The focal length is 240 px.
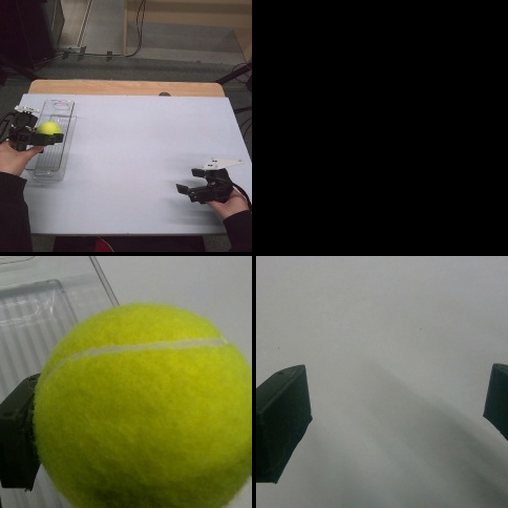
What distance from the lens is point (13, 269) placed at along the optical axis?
0.233 metres

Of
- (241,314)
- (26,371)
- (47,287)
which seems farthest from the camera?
(241,314)

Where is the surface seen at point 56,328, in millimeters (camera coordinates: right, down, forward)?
(-65, -50, 222)

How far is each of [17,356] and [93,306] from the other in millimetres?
90

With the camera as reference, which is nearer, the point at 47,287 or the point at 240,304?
the point at 47,287

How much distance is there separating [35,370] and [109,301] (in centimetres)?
10.6

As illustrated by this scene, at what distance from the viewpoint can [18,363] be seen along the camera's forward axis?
20.0 cm

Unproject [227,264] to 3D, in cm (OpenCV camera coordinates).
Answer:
(12.9, -15.0, 32.0)

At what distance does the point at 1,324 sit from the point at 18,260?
0.077 metres

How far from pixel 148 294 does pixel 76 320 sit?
87mm

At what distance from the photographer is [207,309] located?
11.08 inches

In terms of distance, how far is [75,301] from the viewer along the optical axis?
0.238m

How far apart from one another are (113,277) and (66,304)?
0.212 ft

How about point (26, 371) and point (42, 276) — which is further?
point (42, 276)

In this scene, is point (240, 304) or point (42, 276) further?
point (240, 304)

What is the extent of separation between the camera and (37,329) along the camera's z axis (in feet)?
0.710

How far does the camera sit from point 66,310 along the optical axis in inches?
9.12

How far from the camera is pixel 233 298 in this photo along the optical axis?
0.300 metres

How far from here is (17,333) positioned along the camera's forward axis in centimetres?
21.0

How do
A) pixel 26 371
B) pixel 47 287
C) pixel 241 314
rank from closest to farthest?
1. pixel 26 371
2. pixel 47 287
3. pixel 241 314

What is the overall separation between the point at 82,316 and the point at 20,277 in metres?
0.072

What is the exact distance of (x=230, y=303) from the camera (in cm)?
29.5

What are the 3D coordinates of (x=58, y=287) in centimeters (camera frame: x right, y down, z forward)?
(-6.7, -9.4, 23.9)
